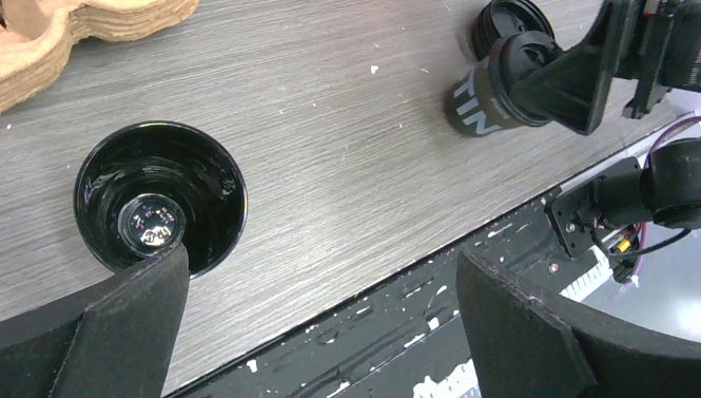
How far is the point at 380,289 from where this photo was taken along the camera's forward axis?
41.8cm

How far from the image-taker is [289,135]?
403 mm

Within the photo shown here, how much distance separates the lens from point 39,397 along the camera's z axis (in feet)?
0.230

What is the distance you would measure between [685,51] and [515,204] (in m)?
0.237

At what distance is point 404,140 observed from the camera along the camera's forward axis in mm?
463

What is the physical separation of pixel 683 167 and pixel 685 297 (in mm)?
268

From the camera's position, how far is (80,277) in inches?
12.04

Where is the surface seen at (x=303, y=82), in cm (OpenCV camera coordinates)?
(-4.4, -10.7, 42.0)

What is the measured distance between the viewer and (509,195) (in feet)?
1.702

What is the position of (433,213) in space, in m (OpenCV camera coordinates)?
(0.083, 0.015, 0.463)

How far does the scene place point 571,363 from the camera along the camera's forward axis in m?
0.081

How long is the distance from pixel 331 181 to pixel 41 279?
0.775 ft

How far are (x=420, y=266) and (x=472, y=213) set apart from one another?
9.1 cm

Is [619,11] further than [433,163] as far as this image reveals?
No

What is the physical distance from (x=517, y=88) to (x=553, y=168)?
207mm

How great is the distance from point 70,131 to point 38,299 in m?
0.120

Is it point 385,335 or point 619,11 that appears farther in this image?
point 385,335

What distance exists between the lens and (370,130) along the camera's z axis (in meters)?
0.446

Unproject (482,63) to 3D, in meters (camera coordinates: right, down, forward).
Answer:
(0.124, -0.128, 0.439)

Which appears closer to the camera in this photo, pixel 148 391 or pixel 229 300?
pixel 148 391

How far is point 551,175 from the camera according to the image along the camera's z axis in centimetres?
56.0

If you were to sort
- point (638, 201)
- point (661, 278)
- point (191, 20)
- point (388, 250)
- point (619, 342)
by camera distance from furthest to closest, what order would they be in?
point (661, 278) > point (638, 201) > point (388, 250) > point (191, 20) > point (619, 342)

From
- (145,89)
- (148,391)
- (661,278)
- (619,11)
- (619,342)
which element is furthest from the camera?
(661,278)
